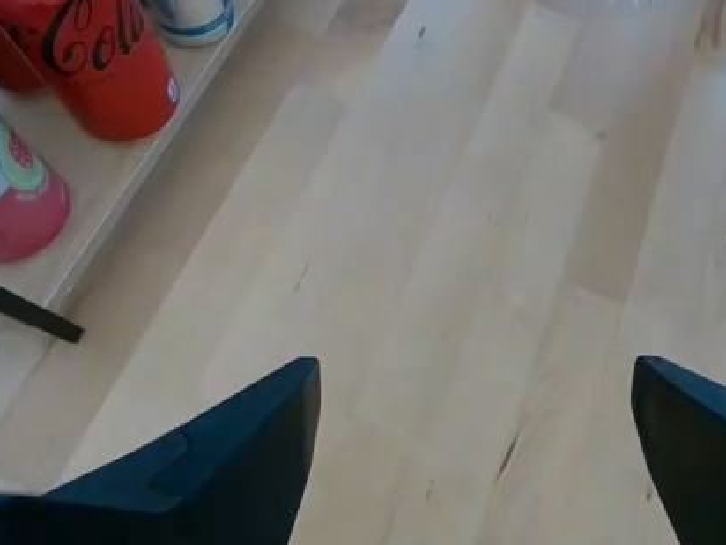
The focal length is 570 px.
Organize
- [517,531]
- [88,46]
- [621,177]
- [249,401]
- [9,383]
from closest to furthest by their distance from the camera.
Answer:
1. [249,401]
2. [88,46]
3. [517,531]
4. [9,383]
5. [621,177]

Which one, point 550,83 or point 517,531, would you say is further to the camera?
point 550,83

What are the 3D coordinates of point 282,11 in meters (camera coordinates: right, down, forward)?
(-0.063, -0.208, 0.465)

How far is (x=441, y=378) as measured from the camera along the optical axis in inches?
14.07

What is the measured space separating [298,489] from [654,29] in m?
0.504

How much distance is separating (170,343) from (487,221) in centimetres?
22.4

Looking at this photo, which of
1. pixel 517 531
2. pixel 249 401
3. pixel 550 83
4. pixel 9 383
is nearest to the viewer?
pixel 249 401

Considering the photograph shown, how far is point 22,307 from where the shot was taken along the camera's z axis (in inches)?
12.22

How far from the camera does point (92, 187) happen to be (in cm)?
35.7

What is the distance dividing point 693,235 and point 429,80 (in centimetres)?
22.8

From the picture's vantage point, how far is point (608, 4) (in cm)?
46.6

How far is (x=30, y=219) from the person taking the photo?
319 mm

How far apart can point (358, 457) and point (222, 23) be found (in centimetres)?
29.5

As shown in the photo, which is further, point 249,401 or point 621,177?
point 621,177

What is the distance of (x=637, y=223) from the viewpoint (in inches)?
15.45

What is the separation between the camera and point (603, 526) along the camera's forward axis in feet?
1.062

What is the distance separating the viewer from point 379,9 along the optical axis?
46.5 cm

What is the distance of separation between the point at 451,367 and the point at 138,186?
227 millimetres

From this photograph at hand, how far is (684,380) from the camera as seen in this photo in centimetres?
8.7

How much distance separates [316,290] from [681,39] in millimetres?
367

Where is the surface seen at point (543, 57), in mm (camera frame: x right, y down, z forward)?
(145, -172, 447)

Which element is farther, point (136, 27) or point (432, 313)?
point (432, 313)

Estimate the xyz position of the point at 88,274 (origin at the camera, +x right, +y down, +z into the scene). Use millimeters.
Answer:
(-176, 1, 387)
